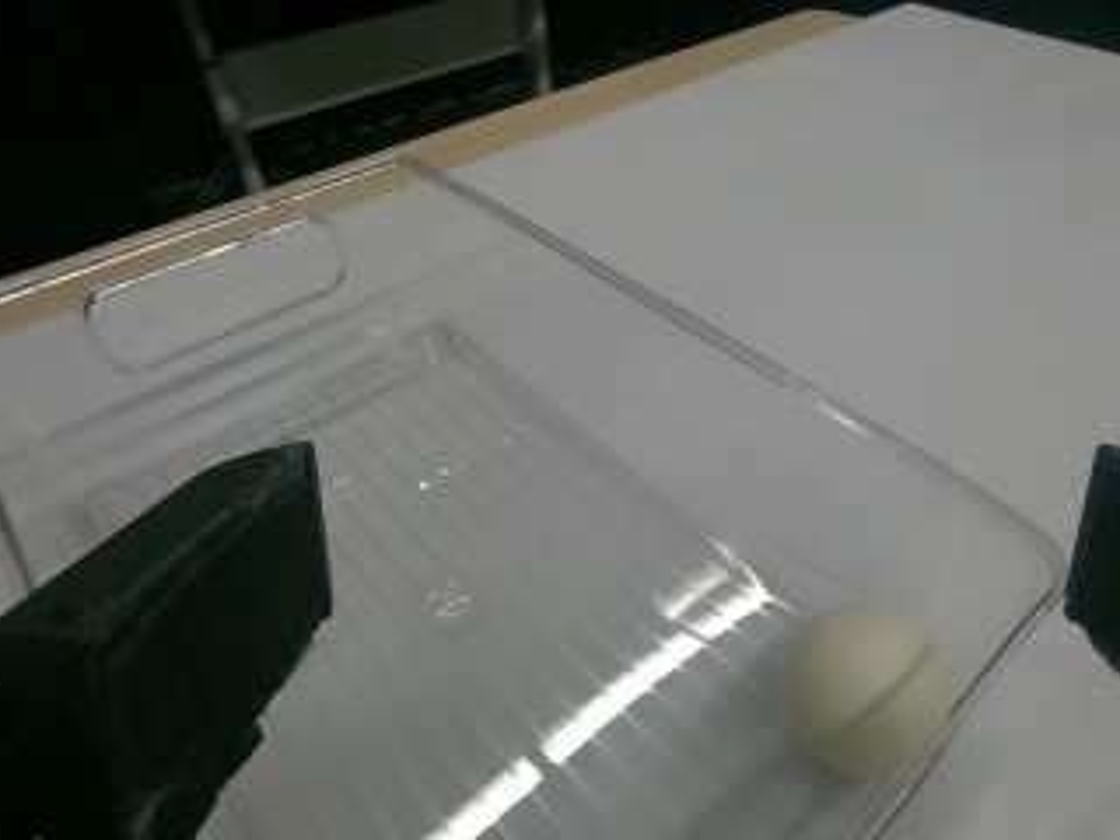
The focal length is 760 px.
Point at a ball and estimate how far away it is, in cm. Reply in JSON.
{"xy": [866, 687], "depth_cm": 16.9}
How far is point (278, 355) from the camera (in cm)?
32.9
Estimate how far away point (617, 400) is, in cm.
30.5
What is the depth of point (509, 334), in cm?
33.6
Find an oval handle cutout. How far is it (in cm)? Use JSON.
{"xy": [215, 295], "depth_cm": 31.6}
